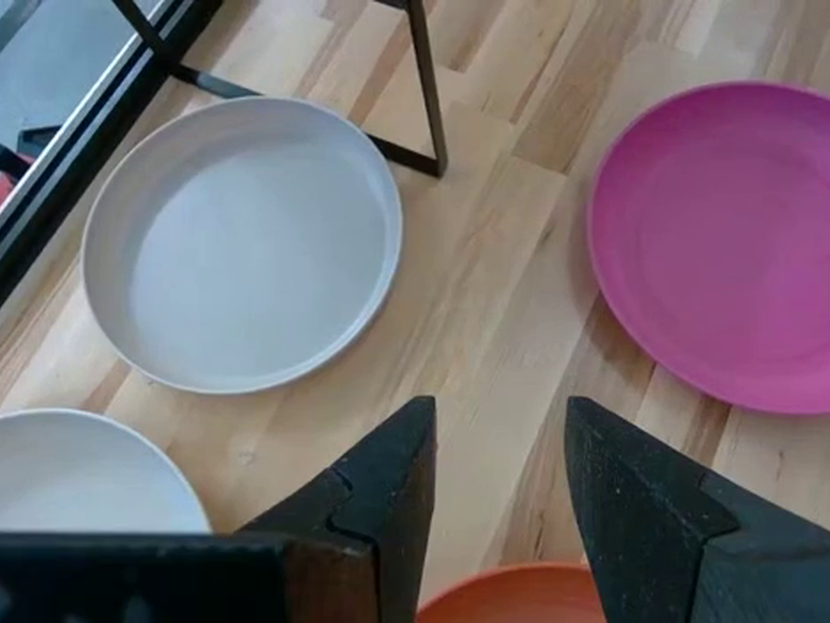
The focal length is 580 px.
true width of the off-white plate seen at (243, 238): 18.3 cm
the round orange-red plate seen at (530, 600) vs the magenta plate seen at (774, 232) nearer camera: the round orange-red plate
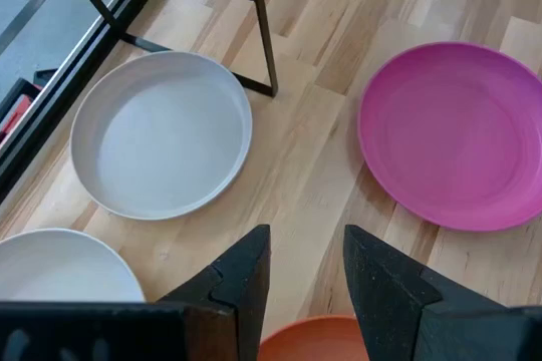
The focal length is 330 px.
the off-white plate seen at (161, 135) vs the round orange-red plate seen at (323, 337) nearer camera: the round orange-red plate
